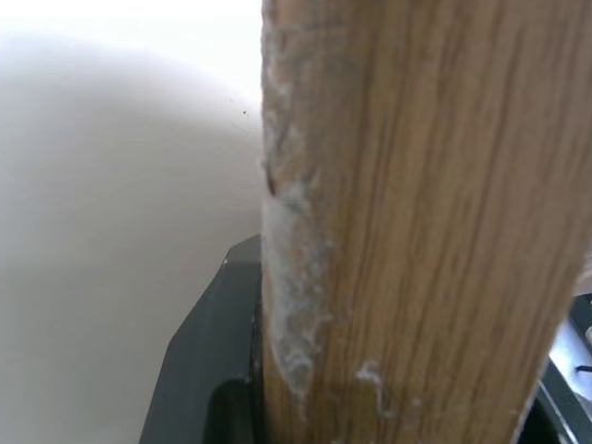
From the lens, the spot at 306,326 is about 2.3 in away.
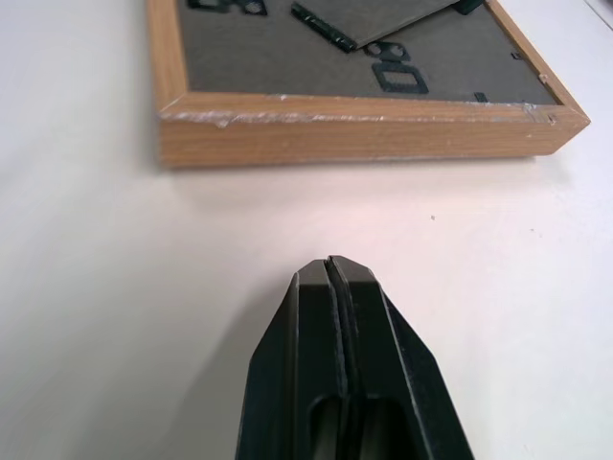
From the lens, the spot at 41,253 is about 3.9 in away.
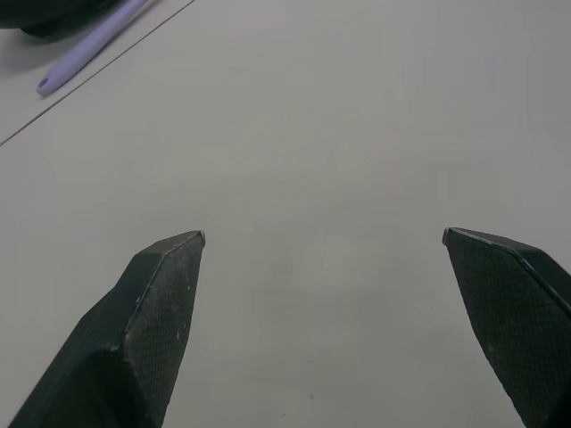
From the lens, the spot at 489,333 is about 3.2 in away.
